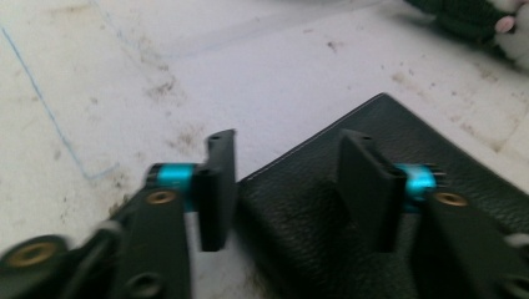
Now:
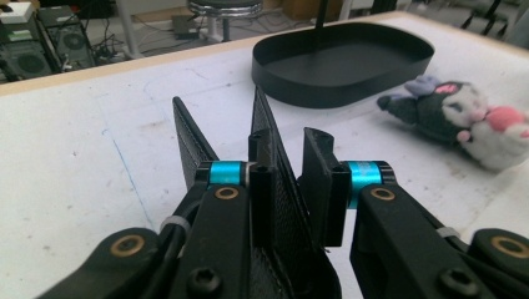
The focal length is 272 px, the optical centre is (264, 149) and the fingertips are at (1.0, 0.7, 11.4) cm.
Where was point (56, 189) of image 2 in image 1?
out of view
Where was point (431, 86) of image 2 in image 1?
out of view
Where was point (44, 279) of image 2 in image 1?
out of view
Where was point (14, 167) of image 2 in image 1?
out of view
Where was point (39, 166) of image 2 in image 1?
out of view
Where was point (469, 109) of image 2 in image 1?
out of view
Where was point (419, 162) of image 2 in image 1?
[443, 63]
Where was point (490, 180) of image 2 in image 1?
[526, 83]
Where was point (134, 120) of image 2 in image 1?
[38, 2]
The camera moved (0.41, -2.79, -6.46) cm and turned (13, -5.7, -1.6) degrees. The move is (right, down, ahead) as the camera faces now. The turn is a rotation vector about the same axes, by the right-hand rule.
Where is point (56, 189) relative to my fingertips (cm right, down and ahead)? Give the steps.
Same point in image 1: out of view, so can't triangulate
Depth: about 20.9 cm
Right of the camera: about -16.2 cm
Down from the camera: about 3.1 cm
Offset = (right, down, depth) - fingertips = (-16.2, 3.1, 20.9) - (1.0, 0.7, 11.4) = (-17.2, 2.4, 9.5) cm
Between the fingers? no
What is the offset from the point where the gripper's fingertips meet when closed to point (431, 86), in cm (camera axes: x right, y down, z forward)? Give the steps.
Same point in image 1: out of view, so can't triangulate
Depth: about 27.4 cm
Right of the camera = (x - centre x) * depth / focal length = (431 - 264) * 27.4 / 272 = 16.8 cm
Down from the camera = (y - centre y) * depth / focal length = (86 - 149) * 27.4 / 272 = -6.3 cm
Offset = (right, down, depth) - fingertips = (16.8, -6.3, 27.4) - (1.0, 0.7, 11.4) = (15.8, -7.0, 16.0) cm
Between the fingers? no
